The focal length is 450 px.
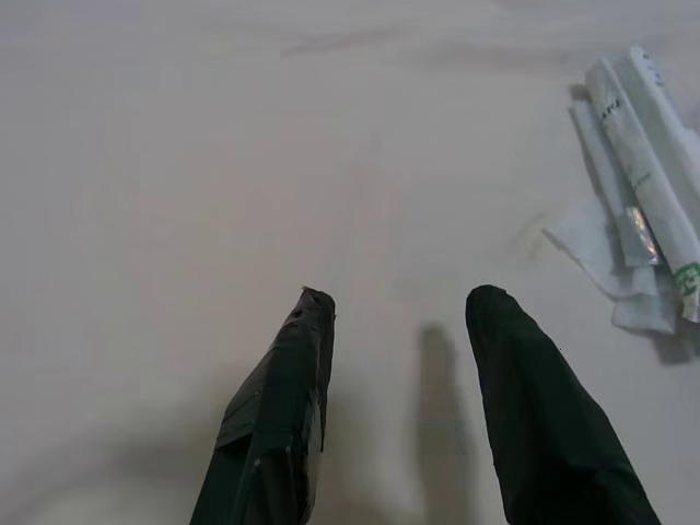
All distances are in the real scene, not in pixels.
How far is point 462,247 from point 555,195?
0.156 feet

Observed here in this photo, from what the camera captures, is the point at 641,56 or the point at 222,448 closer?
the point at 222,448

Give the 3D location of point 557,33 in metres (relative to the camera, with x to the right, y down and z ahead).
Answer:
(0.108, -0.121, 0.234)

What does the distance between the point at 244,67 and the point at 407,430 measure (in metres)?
0.200

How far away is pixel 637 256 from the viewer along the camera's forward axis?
0.162 meters

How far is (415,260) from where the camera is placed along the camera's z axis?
0.545 ft

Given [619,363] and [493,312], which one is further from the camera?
[619,363]

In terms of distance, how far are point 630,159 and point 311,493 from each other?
183 mm

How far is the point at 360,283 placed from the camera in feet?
0.530

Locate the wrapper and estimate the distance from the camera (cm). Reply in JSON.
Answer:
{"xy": [640, 197], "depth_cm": 17.4}

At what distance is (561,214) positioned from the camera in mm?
175

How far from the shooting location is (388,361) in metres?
0.146

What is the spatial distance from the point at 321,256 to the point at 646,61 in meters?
0.175

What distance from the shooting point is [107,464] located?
131mm

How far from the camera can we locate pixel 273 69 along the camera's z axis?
23.4 cm

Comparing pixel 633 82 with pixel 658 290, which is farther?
pixel 633 82

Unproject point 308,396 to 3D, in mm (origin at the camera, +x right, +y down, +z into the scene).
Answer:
(-7, 21, 69)

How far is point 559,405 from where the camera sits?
6.6 centimetres
